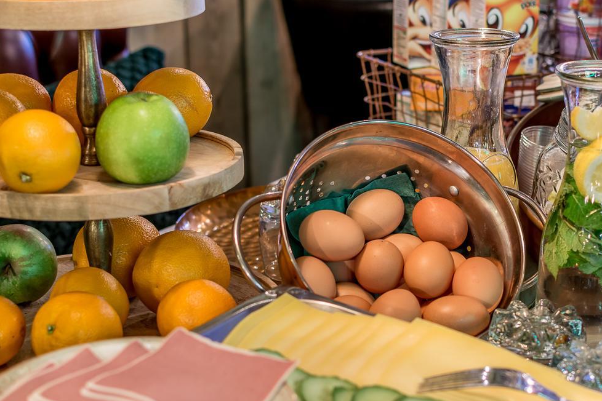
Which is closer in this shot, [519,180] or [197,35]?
[519,180]

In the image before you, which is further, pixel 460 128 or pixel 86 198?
pixel 460 128

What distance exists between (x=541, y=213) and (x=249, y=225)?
51cm

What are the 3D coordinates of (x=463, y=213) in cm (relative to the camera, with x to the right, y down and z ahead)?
(19, 1, 94)

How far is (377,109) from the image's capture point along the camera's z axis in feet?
4.81

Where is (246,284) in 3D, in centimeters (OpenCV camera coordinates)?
(-7, 11, 103)

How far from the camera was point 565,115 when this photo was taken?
2.95 feet

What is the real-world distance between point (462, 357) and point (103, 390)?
31 centimetres

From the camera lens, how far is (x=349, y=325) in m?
0.75

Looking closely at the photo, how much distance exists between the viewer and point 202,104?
93 centimetres

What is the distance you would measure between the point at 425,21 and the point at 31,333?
36.0 inches

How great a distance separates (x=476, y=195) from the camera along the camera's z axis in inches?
36.7

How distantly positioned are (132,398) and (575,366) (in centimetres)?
42

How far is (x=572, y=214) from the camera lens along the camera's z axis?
0.81 m

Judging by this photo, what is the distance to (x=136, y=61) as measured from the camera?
2073mm

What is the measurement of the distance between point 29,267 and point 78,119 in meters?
0.18

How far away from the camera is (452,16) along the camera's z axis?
1396 millimetres

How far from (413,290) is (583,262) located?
19 cm

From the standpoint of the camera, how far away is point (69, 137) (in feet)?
2.53

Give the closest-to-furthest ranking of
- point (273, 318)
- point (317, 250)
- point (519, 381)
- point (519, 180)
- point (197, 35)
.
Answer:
point (519, 381)
point (273, 318)
point (317, 250)
point (519, 180)
point (197, 35)

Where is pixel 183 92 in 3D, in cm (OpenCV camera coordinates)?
(-13, -12, 92)

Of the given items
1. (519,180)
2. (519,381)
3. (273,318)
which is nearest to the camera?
(519,381)

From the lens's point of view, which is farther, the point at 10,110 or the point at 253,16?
the point at 253,16
